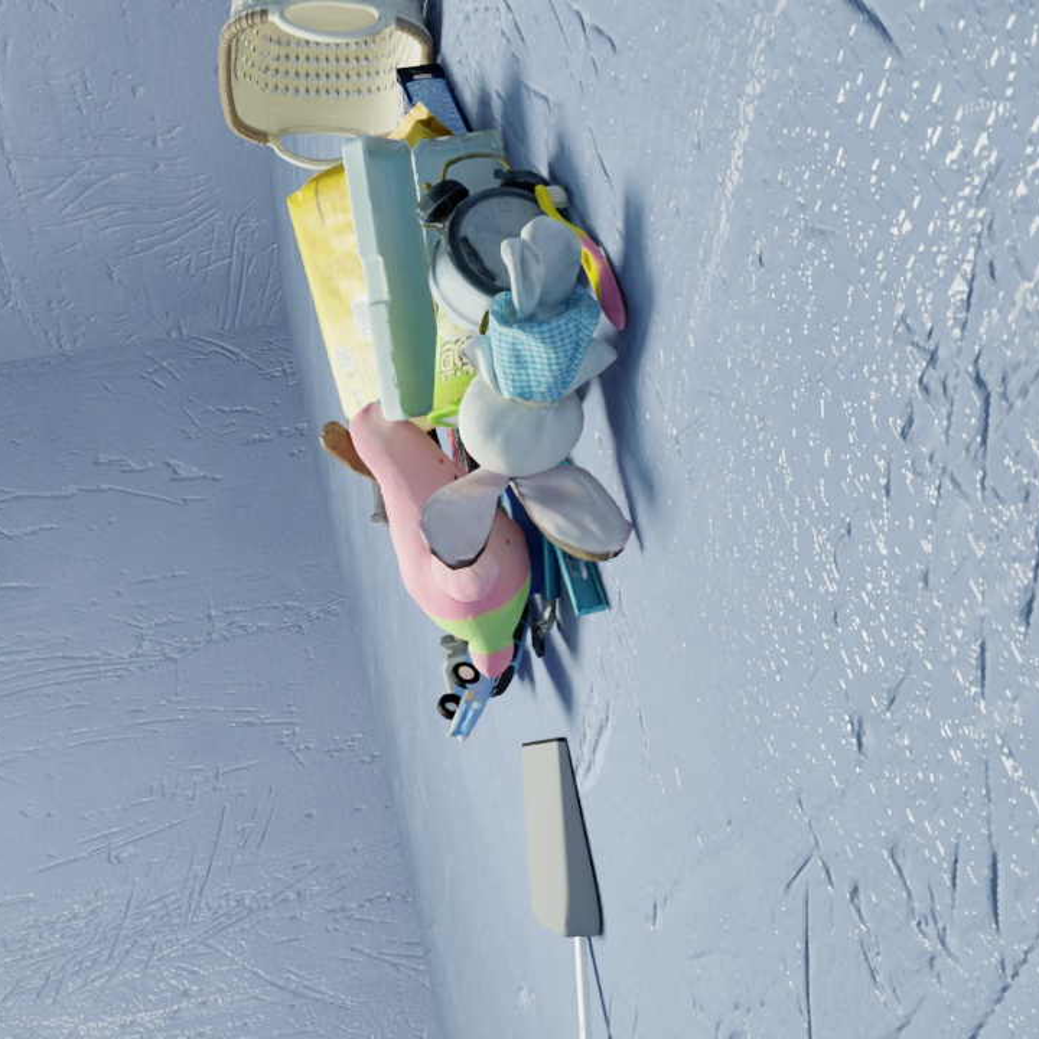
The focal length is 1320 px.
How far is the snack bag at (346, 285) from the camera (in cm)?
103.6
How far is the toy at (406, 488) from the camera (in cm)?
100.2
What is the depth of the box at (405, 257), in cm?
93.9
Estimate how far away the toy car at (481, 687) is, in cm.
110.2
